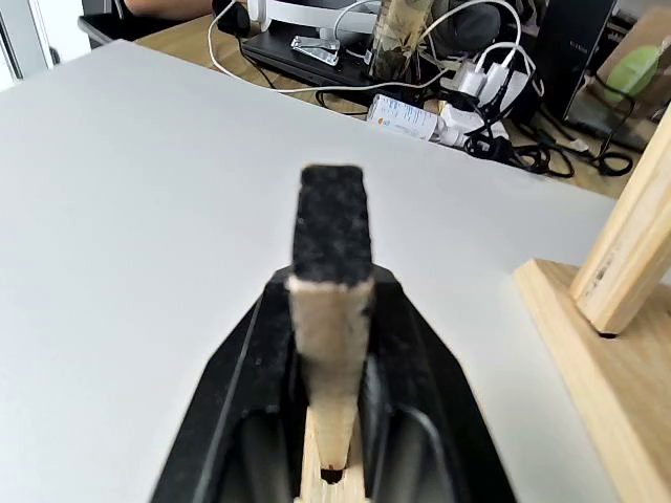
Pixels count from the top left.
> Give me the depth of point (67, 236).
0.205 m
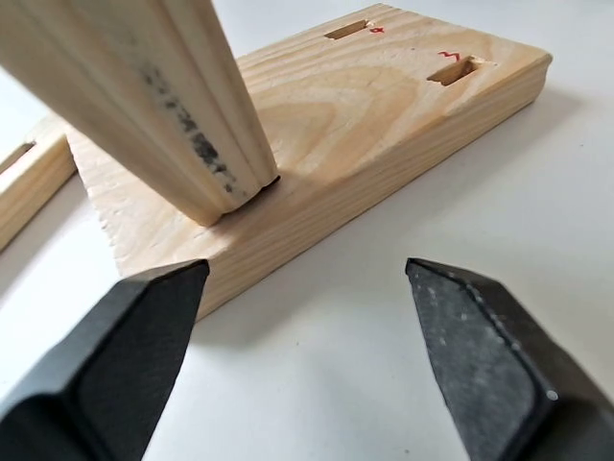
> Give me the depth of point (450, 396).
0.072 m
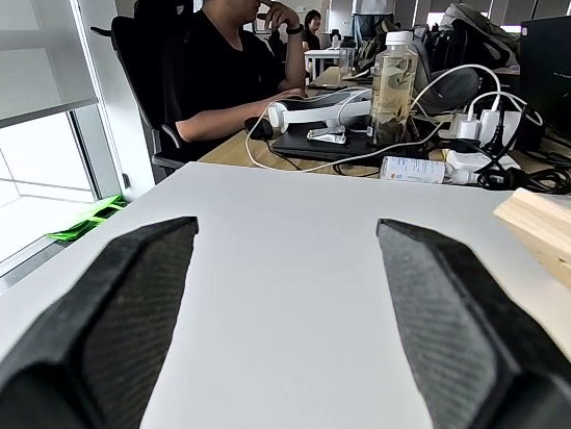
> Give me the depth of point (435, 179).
0.472 m
